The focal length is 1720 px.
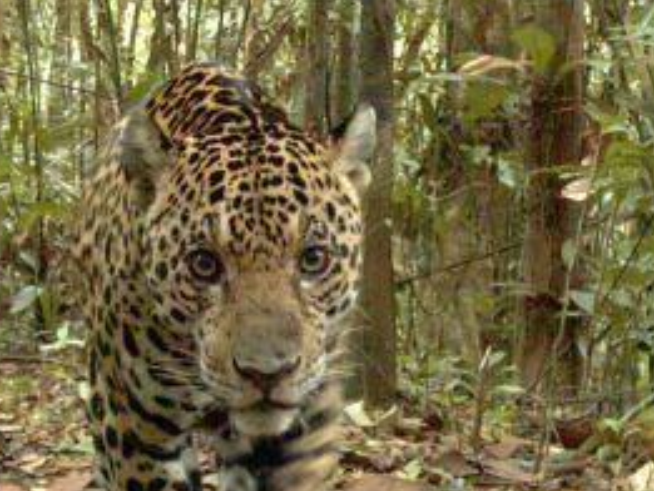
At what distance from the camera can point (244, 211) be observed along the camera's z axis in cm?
508

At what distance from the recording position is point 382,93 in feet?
22.1

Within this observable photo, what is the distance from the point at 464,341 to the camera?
927cm

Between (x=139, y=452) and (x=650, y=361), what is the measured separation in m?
2.57

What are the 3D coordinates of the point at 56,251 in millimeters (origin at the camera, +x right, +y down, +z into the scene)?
(-1595, 37, 10106)

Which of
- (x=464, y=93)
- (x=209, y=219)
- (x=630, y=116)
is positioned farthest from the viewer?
(x=464, y=93)

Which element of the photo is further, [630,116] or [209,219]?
[630,116]

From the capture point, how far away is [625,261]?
673 cm

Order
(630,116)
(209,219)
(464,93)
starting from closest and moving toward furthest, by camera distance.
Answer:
1. (209,219)
2. (630,116)
3. (464,93)

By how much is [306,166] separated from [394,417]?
2.14 m

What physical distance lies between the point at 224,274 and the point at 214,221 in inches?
6.4

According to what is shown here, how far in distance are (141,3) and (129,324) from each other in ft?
18.2

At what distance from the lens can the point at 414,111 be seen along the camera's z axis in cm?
915

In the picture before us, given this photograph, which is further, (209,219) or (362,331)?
(362,331)

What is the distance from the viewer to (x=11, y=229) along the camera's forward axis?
10.2 metres

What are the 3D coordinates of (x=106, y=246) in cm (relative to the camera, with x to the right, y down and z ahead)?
(-74, 0, 572)

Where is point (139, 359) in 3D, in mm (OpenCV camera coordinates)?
(-581, 352, 5302)

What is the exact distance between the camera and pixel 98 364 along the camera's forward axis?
5.72 m

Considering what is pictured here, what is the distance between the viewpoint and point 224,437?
593 centimetres

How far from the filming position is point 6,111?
1099cm

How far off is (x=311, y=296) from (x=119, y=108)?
8.35ft

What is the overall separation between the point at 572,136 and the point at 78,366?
289 centimetres
